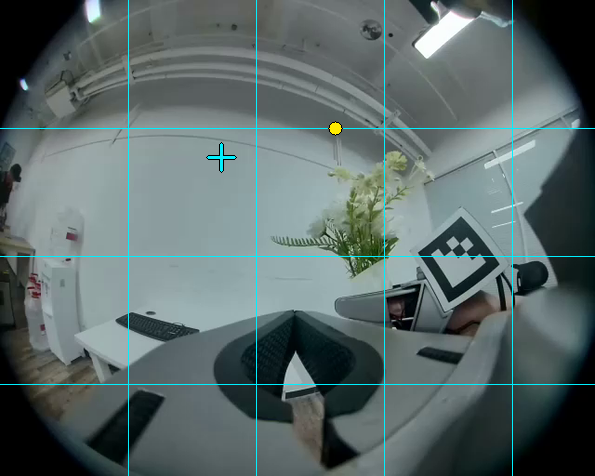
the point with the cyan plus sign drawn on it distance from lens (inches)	41
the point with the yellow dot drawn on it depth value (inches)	62
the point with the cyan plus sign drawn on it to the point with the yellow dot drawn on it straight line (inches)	59
